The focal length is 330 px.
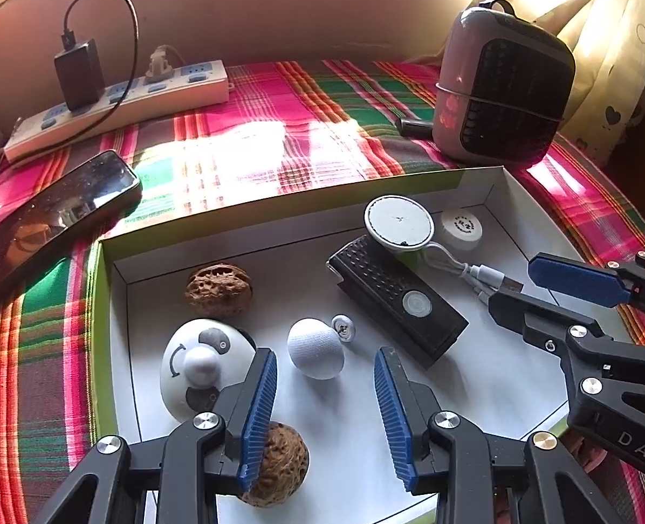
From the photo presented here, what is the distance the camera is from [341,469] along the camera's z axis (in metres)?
0.11

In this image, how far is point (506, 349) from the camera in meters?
0.15

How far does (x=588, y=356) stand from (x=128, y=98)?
1.215ft

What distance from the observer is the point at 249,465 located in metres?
0.07

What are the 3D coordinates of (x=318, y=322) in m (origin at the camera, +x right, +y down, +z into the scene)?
(-0.002, 0.023, 0.125)

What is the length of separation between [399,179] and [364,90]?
0.22 m

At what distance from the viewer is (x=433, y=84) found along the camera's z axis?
377 mm

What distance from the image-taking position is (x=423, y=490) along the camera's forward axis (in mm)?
62

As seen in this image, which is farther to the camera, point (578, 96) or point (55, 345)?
point (578, 96)

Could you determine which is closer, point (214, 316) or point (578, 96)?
point (214, 316)

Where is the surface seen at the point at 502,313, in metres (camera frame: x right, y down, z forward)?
(0.080, 0.022, 0.132)

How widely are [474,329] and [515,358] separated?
0.03 meters

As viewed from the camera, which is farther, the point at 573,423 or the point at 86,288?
the point at 86,288

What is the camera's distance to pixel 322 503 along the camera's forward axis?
0.10 m

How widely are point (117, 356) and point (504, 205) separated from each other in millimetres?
236

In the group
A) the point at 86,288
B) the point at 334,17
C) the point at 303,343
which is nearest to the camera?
the point at 303,343

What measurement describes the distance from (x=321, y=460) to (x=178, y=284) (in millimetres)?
107

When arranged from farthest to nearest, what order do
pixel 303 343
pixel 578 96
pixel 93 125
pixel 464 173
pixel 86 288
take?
pixel 578 96 > pixel 93 125 > pixel 464 173 > pixel 86 288 > pixel 303 343

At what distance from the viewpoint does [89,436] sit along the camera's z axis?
105mm

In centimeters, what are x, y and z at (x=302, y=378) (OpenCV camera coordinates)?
(-0.9, 4.9, 13.4)

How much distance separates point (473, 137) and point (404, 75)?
0.747ft

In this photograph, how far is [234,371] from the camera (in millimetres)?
117

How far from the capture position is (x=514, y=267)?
183 mm
